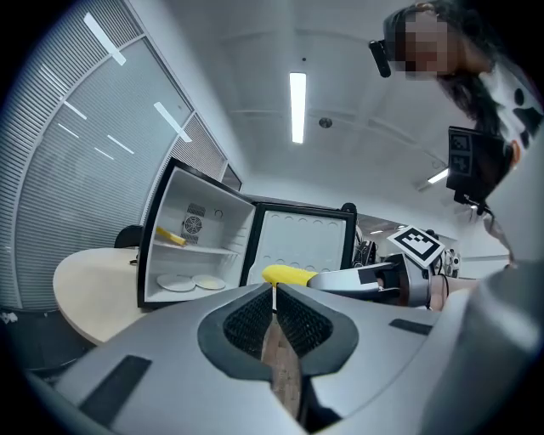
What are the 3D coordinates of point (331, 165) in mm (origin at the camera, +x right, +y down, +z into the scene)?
(1467, -1362, 2961)

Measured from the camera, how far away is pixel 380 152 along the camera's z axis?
2.406m

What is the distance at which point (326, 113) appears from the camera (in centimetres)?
207.8

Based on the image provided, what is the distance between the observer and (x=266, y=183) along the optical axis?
3162 mm

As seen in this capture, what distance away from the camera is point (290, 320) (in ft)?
0.271

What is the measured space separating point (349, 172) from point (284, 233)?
10.662 feet

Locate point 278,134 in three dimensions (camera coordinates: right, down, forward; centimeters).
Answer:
(12.4, -201.8, 275.1)

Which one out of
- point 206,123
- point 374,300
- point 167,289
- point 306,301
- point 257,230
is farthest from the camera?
point 206,123

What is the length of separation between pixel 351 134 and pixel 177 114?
319.9cm

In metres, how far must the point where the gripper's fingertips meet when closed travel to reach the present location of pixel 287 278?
0.065

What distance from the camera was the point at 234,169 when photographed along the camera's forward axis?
260.6 centimetres

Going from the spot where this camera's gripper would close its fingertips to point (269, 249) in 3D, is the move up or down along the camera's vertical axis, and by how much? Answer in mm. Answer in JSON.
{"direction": "down", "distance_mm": 74}

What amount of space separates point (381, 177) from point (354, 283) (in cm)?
394.0

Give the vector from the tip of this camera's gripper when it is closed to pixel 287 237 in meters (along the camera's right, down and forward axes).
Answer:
(0.051, 0.022, 0.403)

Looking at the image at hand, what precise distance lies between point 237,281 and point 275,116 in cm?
303.6

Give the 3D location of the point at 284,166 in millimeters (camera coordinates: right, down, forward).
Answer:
(287, -1363, 3166)

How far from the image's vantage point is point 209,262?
62.1 cm

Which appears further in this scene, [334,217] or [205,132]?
[205,132]

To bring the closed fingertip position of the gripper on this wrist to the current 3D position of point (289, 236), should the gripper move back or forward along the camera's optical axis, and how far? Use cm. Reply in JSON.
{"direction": "forward", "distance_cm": 40.1}

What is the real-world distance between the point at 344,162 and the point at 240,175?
104.59 inches

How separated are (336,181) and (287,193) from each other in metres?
1.231

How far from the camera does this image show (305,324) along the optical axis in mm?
67

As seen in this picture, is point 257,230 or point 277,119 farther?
point 277,119

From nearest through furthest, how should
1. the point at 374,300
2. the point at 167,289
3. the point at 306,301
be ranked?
1. the point at 306,301
2. the point at 374,300
3. the point at 167,289

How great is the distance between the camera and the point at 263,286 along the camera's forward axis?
0.323 feet

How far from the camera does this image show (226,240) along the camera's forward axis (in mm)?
644

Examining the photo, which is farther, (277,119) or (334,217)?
(277,119)
